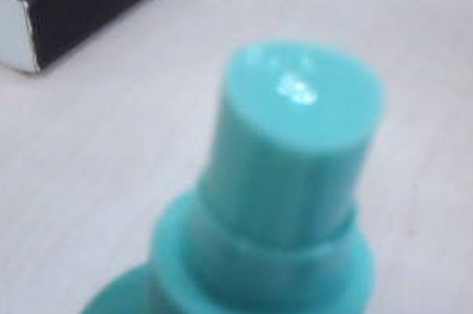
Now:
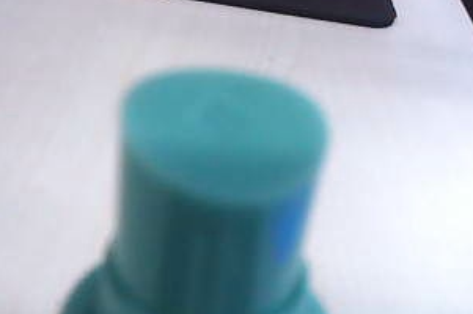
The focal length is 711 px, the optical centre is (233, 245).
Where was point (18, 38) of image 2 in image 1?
out of view
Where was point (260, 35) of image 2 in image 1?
out of view
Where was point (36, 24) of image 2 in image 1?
out of view
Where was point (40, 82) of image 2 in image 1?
out of view
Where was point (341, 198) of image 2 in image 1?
out of view
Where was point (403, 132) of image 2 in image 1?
out of view
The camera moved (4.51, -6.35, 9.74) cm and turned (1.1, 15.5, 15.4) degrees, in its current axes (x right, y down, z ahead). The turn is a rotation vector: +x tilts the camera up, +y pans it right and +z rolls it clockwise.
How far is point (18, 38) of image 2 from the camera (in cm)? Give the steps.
In image 1: out of view, so can't triangulate
Depth ≈ 28.4 cm
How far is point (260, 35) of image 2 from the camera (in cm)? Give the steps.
In image 1: out of view, so can't triangulate
Depth ≈ 31.2 cm
